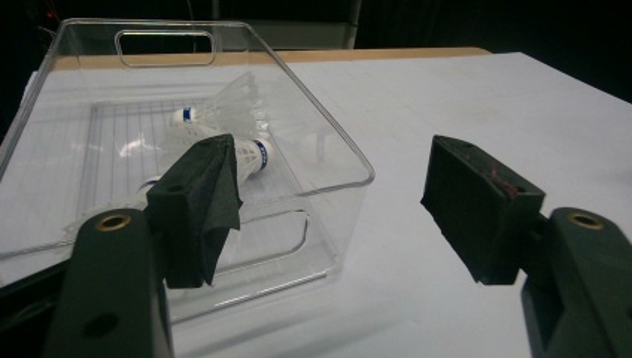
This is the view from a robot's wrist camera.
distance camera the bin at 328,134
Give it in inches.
That's 7.9 in.
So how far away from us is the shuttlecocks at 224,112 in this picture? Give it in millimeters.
That's 261 mm.
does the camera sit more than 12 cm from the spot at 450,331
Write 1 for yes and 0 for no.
1
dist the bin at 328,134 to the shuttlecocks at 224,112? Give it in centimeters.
Around 10.4 cm, point to point.
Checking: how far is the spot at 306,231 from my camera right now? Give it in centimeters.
Looks like 16.2 cm.
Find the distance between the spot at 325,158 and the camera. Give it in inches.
Maybe 8.4 in.
